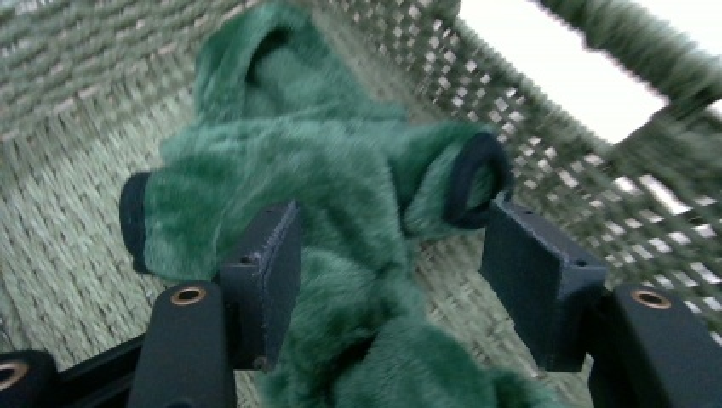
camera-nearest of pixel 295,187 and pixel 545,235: Pixel 545,235
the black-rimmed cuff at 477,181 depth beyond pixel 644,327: 74mm
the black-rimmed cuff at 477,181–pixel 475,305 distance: 79mm
